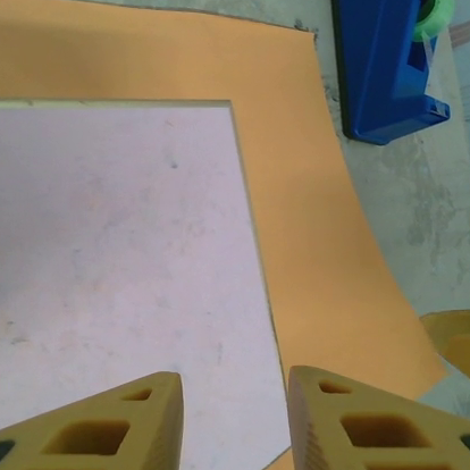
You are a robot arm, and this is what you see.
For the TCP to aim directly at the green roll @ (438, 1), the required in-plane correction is 16 centimeters to the right and 8 centimeters up.
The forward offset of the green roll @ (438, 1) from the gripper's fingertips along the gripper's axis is 31 centimeters.
